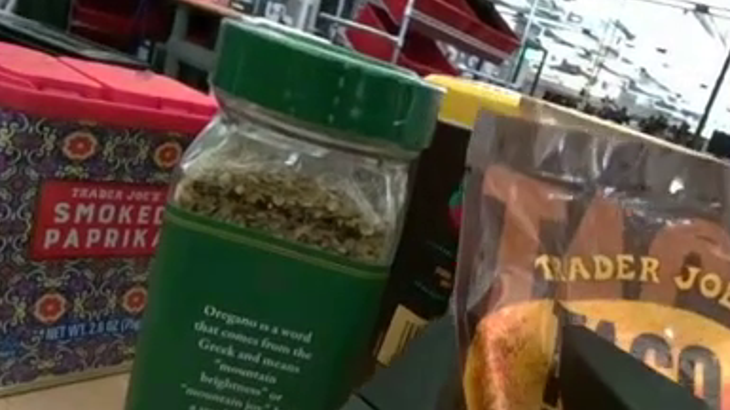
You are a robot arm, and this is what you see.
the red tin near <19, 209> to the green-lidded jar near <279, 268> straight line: 8.0 centimetres.
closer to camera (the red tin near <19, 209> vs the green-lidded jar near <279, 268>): The green-lidded jar.
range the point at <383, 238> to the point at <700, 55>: 480.7 centimetres.
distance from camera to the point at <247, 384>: 11.9 centimetres.
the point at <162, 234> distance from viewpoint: 11.8 centimetres.
